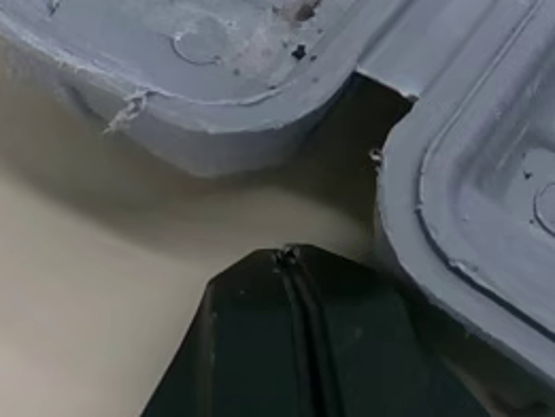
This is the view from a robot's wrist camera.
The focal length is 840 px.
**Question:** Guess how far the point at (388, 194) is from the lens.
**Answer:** 3.2 in

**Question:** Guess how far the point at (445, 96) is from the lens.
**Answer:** 3.4 in

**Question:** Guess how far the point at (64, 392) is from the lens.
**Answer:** 3.7 in

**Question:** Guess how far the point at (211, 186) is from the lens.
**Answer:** 4.1 in

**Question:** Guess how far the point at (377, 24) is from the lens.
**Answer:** 3.5 in

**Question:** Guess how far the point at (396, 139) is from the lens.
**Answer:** 3.3 in

